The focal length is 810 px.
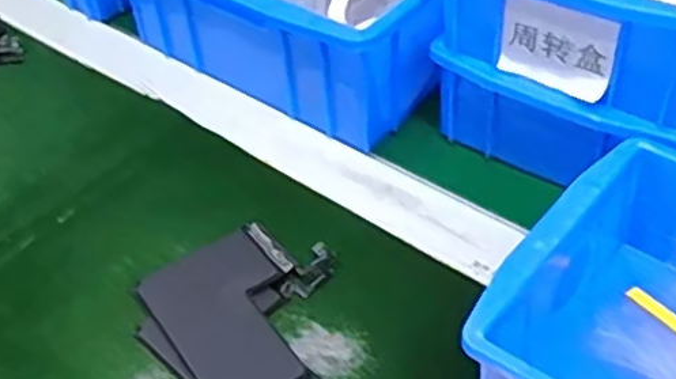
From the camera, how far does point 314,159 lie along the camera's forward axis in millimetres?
453

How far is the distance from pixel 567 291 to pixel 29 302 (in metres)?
0.250

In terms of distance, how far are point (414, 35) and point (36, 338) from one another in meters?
0.238

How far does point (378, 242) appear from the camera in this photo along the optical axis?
0.406 meters

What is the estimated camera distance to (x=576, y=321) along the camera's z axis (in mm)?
352

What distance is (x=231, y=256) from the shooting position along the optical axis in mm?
385

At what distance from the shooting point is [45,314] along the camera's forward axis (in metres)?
0.381

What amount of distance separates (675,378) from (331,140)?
0.704 ft

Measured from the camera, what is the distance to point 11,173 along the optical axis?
1.481 feet

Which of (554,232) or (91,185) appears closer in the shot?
(554,232)

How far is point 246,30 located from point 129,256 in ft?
0.459

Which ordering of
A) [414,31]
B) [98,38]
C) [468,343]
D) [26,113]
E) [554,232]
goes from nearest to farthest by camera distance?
[468,343] → [554,232] → [414,31] → [26,113] → [98,38]

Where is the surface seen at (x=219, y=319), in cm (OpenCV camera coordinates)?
(-5.3, 5.8, 35.9)

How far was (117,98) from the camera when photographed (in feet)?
1.624

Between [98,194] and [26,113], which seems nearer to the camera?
[98,194]

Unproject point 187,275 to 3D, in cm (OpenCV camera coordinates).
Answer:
(-7.1, 4.0, 38.1)

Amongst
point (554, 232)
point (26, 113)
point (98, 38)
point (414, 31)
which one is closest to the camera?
point (554, 232)

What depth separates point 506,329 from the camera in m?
0.303

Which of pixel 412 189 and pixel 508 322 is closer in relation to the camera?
pixel 508 322

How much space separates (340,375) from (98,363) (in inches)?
4.26

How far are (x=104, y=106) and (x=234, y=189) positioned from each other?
0.359 ft

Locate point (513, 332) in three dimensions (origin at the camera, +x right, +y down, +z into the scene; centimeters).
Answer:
(6.5, 5.3, 30.8)

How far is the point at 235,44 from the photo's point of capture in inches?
18.45
